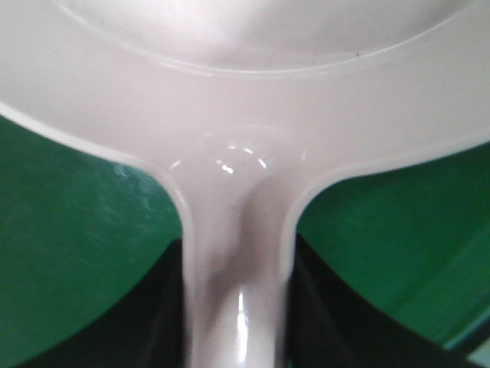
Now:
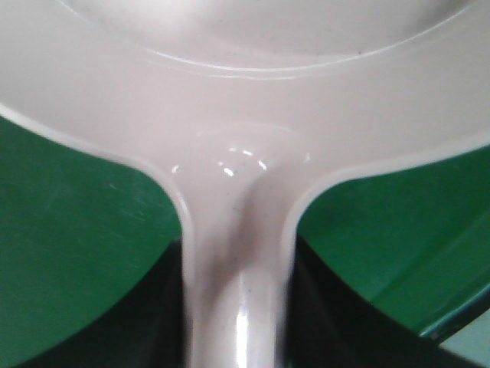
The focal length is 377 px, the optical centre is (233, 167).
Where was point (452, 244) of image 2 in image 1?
[452, 260]
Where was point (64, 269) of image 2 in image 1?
[22, 303]
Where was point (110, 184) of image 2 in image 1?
[73, 201]
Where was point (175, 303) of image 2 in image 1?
on the gripper
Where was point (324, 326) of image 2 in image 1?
on the gripper
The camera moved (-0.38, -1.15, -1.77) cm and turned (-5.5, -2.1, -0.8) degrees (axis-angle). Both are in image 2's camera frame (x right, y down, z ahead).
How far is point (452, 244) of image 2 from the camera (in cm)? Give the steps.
In image 1: (452, 260)
Lens distortion: small
Without the rotation = (452, 260) rotated by (5.5, 2.1, 0.8) degrees = (465, 227)
Shift in y = 227 - 244 = -17 px
Pixels from centre = 227 - 167 = 60 px
Depth = (focal length * move down - pixels from centre * move ahead) / shift = (377 * (-1.15) - 60 * (-1.77)) / (-17) = (-433.55 - (-106.2)) / (-17) = -327.35 / (-17) = 19.3 cm
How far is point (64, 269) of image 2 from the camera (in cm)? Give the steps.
In image 1: (22, 303)
Lens distortion: small
Without the rotation = (22, 303) rotated by (5.5, 2.1, 0.8) degrees = (44, 258)
Shift in x = 44 - 64 = -20 px
Pixels from centre = 44 - 233 = -189 px
Depth = (focal length * move right - pixels from centre * move ahead) / shift = (377 * (-0.38) - (-189) * (-1.77)) / (-20) = (-143.26 - 334.53) / (-20) = -477.79 / (-20) = 23.9 cm
